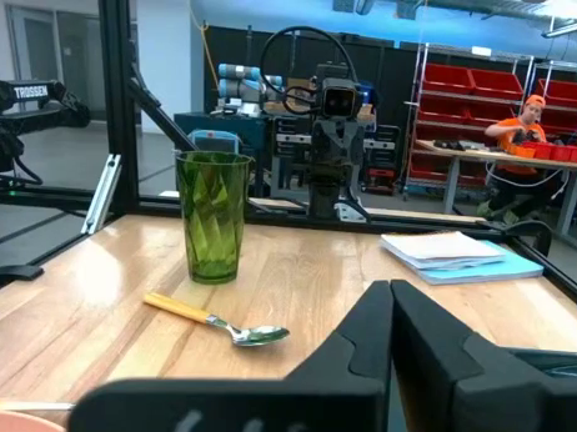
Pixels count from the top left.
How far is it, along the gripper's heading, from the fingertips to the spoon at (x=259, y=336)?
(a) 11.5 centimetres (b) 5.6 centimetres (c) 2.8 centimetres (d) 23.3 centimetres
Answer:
(d)
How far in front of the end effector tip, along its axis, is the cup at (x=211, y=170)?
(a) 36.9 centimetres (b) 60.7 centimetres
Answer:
(a)
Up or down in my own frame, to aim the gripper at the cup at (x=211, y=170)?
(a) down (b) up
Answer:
(a)
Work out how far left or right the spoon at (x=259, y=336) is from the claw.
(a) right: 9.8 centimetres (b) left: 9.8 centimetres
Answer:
(b)
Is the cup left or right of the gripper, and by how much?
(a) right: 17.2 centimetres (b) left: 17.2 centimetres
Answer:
(b)
